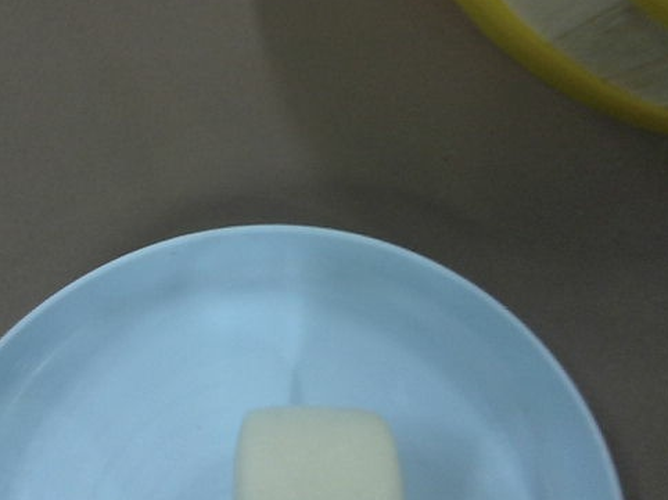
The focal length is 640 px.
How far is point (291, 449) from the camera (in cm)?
11.8
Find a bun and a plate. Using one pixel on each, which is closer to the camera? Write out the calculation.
Bun: pixel (318, 471), depth ≈ 11.5 cm
Plate: pixel (97, 425), depth ≈ 17.2 cm
Depths: 11.5 < 17.2
Closer to the camera: bun
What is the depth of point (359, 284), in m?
0.170
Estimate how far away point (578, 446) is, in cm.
16.3
